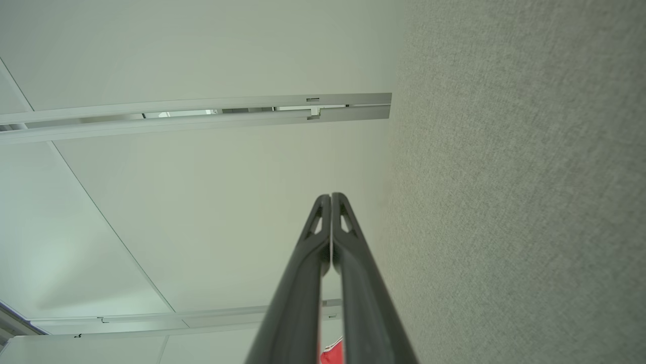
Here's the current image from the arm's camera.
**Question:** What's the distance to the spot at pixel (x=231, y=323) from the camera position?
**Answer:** Depth: 1193 millimetres.

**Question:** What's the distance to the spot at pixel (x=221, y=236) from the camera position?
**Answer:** Depth: 919 millimetres.

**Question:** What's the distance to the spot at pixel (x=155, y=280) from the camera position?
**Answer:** Depth: 1015 millimetres.

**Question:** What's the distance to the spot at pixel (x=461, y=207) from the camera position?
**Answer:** Depth: 209 millimetres.

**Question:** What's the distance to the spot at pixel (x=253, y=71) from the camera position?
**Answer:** Depth: 634 millimetres.

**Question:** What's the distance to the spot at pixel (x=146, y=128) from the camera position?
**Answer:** Depth: 672 millimetres.

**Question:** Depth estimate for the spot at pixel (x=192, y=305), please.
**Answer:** That's 1122 millimetres.

